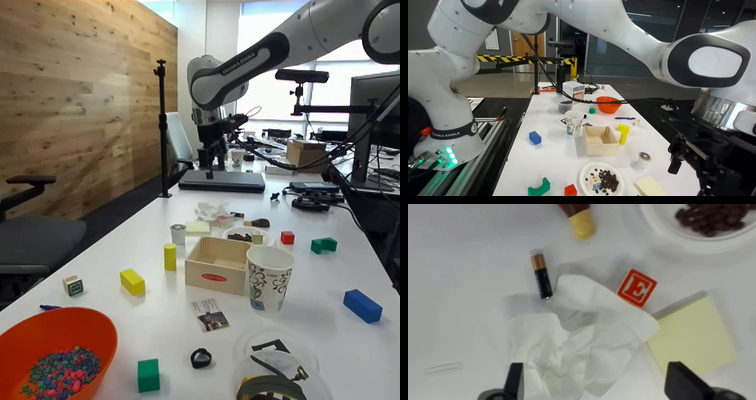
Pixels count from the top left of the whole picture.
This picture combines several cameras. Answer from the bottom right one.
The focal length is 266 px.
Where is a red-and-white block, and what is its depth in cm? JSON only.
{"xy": [636, 288], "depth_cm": 26.7}
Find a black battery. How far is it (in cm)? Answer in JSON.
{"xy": [543, 278], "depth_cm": 30.1}
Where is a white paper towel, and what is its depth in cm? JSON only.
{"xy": [580, 346], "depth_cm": 30.6}
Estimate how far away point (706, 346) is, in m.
0.29
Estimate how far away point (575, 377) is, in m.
0.32
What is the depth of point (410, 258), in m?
0.33
